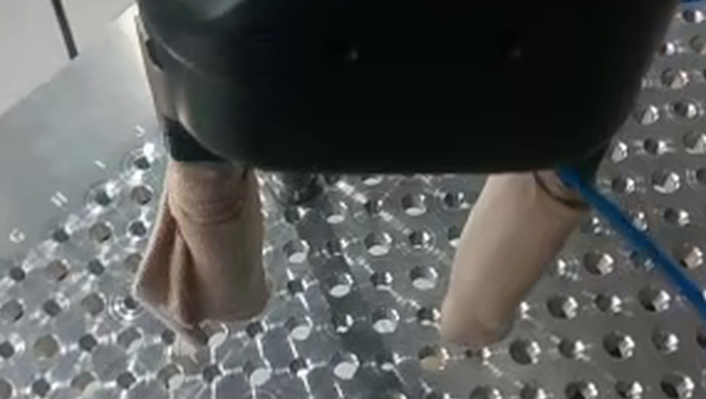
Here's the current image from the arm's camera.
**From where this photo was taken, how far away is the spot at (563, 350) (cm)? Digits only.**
23.9

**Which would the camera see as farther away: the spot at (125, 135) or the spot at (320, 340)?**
spot at (125, 135)

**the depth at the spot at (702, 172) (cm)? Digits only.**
26.5

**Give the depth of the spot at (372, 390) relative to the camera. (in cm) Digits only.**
23.3

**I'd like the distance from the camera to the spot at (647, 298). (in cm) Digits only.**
24.7

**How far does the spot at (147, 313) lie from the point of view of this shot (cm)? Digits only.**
25.1

